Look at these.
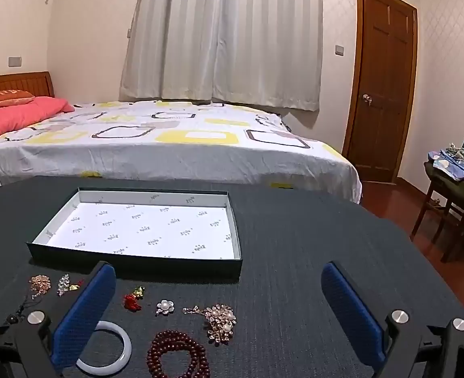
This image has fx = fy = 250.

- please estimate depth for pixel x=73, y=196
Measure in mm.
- The depth is 439 millimetres.
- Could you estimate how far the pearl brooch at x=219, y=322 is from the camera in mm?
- Its depth is about 241 millimetres.
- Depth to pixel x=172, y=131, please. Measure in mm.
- Roughly 854 millimetres.
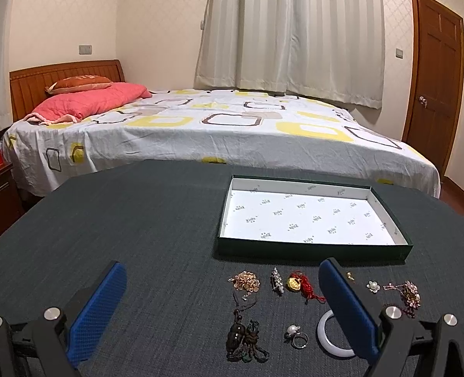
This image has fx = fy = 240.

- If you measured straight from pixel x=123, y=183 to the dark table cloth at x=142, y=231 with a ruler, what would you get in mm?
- Roughly 218 millimetres in a straight line.
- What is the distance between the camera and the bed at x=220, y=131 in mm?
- Estimated at 719 millimetres.
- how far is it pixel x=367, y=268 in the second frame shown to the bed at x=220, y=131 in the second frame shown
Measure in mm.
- My estimate is 565 millimetres.
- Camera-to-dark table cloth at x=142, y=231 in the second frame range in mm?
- Close to 377 millimetres.
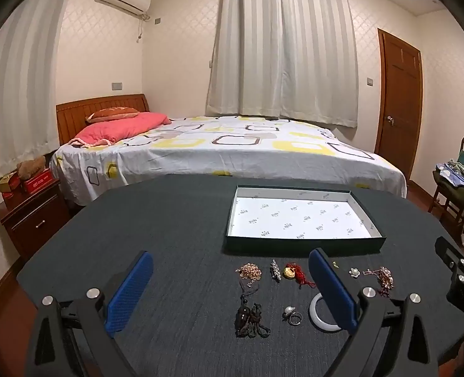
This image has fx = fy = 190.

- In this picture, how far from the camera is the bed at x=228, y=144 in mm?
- The bed at x=228, y=144 sits about 802 millimetres away.
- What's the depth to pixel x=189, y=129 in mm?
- Around 1264 millimetres.
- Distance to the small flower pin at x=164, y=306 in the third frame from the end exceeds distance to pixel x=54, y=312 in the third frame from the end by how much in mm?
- It's 201 millimetres deeper.
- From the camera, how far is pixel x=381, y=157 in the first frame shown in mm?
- About 2211 millimetres.
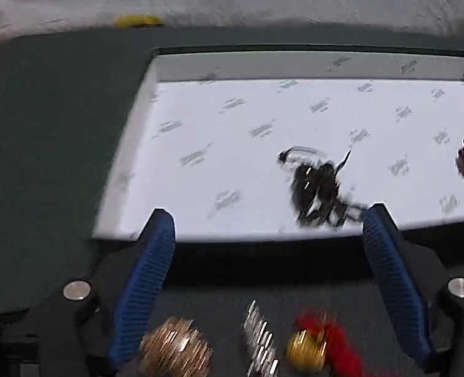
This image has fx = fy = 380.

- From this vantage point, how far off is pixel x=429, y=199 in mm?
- About 227 millimetres from the camera.
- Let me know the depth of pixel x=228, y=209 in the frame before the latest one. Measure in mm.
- Somewhere near 466 millimetres.
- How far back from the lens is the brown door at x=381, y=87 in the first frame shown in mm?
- It's roughly 1916 millimetres from the lens.
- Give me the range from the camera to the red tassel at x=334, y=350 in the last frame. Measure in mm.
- Roughly 161 millimetres.
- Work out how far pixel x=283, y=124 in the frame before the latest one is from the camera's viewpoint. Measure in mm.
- It's roughly 1540 millimetres from the lens.
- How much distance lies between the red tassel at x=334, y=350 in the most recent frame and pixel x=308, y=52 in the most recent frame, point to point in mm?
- Roughly 256 millimetres.
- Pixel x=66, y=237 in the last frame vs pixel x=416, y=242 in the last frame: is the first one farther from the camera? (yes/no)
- Yes.
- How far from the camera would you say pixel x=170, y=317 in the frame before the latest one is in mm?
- About 204 millimetres.
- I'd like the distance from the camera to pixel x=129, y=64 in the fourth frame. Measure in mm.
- The depth is 393 millimetres.
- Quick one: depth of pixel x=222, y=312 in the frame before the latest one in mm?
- It's roughly 217 millimetres from the lens.
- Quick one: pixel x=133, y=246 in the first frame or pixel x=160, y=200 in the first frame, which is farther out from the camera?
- I'd go with pixel x=160, y=200 in the first frame.
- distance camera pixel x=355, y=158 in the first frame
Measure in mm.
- It's about 2201 millimetres away.
